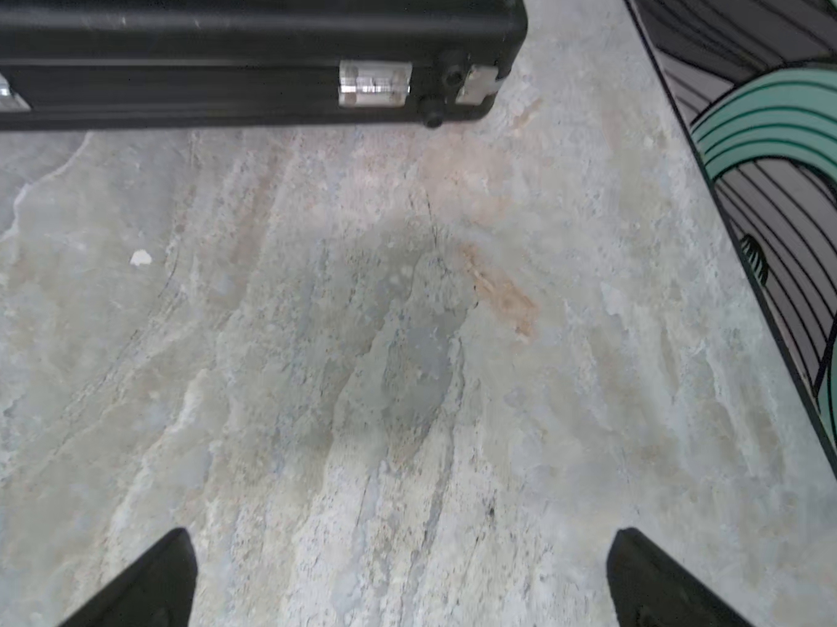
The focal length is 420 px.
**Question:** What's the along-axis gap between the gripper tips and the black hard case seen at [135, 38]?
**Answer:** Approx. 12 cm

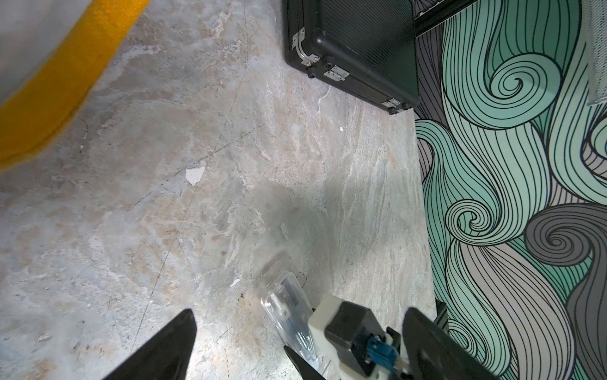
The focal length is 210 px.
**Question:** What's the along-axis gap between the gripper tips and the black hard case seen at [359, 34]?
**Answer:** Approx. 30 cm

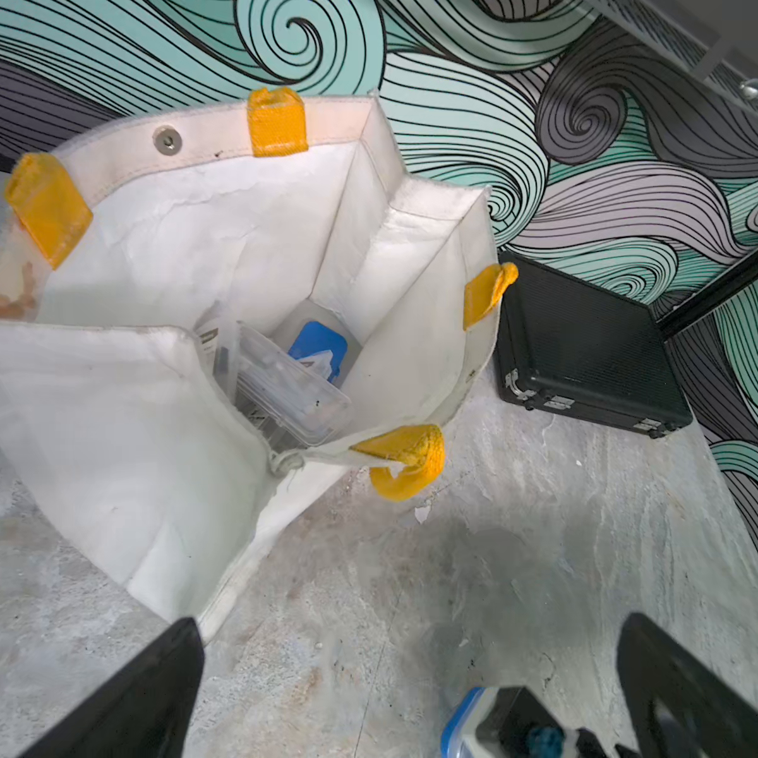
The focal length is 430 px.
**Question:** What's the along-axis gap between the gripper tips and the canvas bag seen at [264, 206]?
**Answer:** Approx. 27 cm

